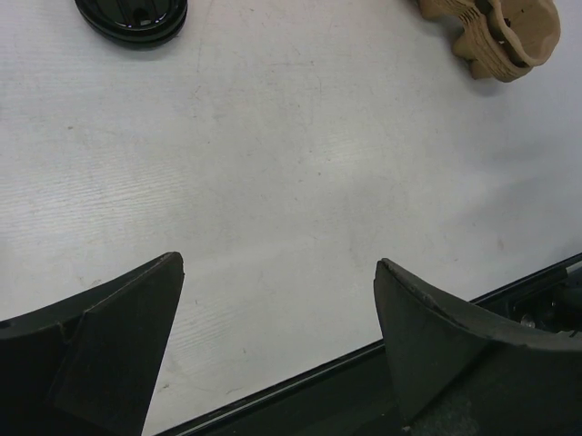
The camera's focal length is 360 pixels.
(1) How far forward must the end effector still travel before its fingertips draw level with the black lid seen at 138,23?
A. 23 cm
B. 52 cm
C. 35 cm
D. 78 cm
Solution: A.
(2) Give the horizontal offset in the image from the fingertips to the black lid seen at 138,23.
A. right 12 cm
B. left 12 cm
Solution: B.
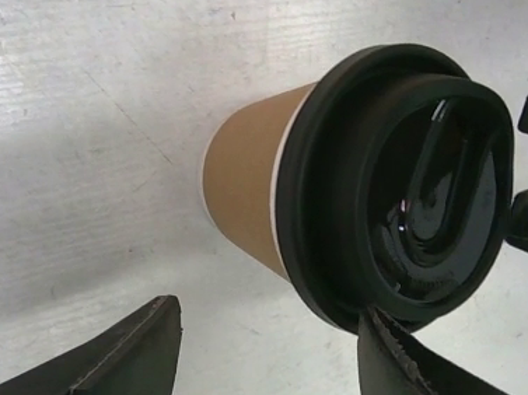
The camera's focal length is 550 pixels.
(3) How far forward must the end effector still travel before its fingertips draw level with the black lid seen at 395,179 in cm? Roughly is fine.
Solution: 3 cm
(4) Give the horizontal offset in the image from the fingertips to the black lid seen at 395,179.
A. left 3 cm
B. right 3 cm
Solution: B.
